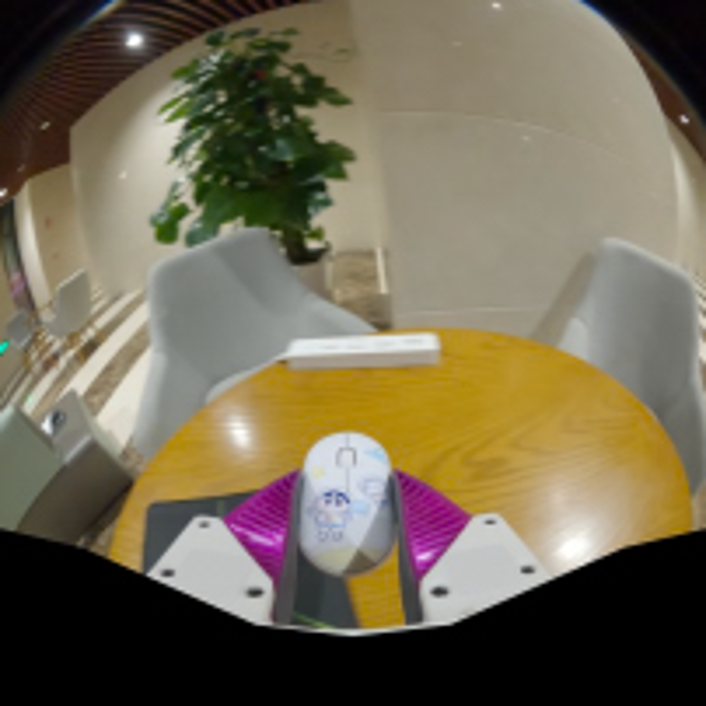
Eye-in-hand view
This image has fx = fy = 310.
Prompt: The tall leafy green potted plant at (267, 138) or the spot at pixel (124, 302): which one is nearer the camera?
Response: the tall leafy green potted plant at (267, 138)

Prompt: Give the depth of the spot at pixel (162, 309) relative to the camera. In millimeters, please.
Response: around 862 millimeters

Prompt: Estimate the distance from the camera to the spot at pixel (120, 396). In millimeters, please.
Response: around 1726 millimeters

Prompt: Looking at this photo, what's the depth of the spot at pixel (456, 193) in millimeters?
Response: around 728 millimeters

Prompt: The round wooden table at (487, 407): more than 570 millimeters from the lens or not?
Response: nope

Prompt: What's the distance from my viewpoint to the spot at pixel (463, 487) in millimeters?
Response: around 293 millimeters

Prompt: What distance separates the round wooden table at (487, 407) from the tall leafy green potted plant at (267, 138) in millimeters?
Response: around 1238 millimeters

